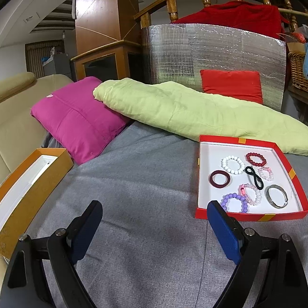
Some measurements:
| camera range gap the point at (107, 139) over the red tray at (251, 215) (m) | 0.286 |
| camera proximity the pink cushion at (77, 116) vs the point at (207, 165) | point at (207, 165) |
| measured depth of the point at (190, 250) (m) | 0.179 |
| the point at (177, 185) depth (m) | 0.297 |
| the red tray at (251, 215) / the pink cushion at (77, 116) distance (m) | 0.531 |
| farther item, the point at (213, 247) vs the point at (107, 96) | point at (107, 96) |
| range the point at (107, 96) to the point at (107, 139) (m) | 0.142 |
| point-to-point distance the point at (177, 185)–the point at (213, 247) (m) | 0.151 |
